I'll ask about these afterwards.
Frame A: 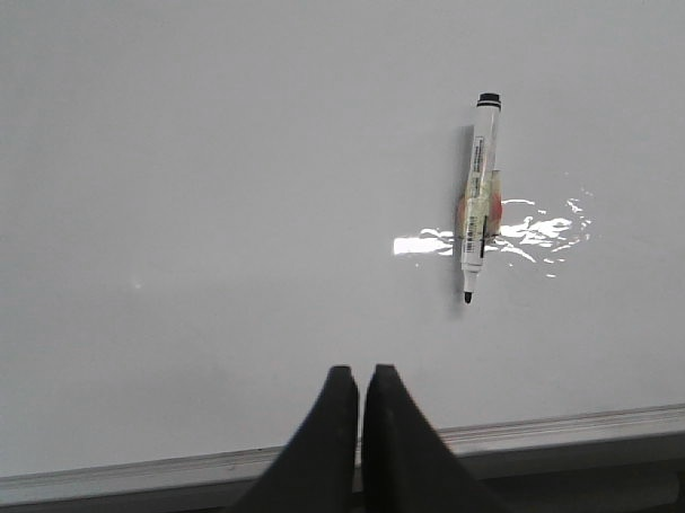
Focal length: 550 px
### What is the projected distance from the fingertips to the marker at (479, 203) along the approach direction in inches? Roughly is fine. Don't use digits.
ten inches

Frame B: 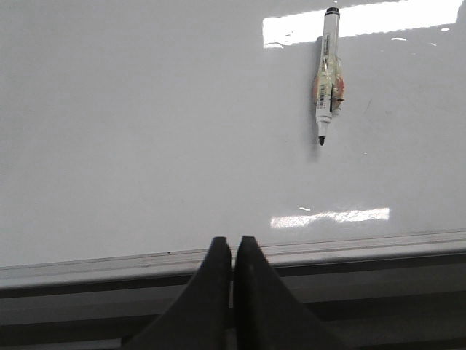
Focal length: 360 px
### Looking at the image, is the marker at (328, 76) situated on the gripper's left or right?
right

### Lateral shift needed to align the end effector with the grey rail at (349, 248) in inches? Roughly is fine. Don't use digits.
right four inches

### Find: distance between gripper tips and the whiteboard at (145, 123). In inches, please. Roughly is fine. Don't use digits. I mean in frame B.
ten inches

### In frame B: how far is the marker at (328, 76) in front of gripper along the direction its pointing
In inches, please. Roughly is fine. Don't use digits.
ten inches

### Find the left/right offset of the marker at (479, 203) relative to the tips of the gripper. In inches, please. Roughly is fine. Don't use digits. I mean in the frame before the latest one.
right three inches

